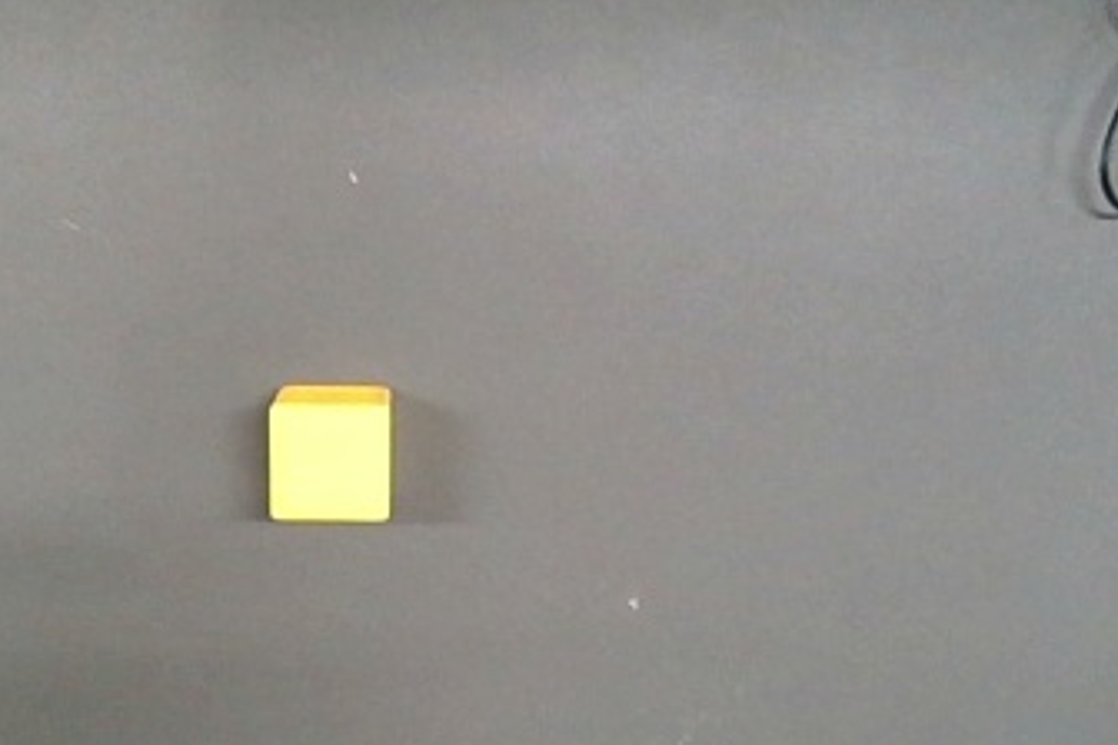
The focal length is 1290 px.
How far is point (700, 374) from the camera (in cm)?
59.0
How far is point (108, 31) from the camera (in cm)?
56.8
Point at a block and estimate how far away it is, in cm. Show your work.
Position in the image: (331, 430)
Edge pixels: (271, 453), (390, 453)
Span in pixels = 390 - 271 = 119 px
True span ~ 5.0 cm
Distance from the camera = focal length * true span / span in pixels = 1290 * 5.0 / 119 = 54.2 cm
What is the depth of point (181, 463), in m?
0.600
